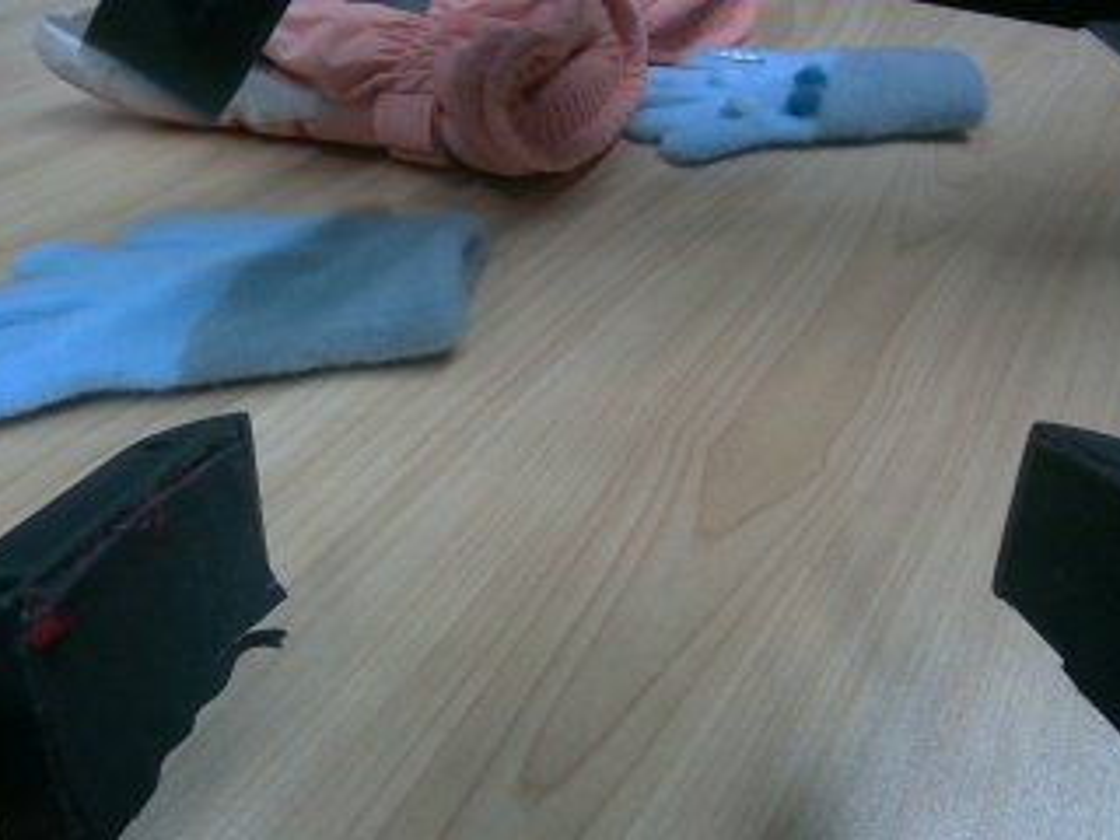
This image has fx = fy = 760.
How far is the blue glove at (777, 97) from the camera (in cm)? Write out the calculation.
Physical size ≈ 12.1 cm
Edge pixels: (636, 115), (977, 74)
Size in pixels = √((977 − 636)² + (115 − 74)²) = 343 px
Depth = focal length × physical size / size in pixels = 760 × 12.1 / 343 = 26.8 cm
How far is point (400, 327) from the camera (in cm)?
17.9
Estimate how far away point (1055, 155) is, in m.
0.266
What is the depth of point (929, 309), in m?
0.203
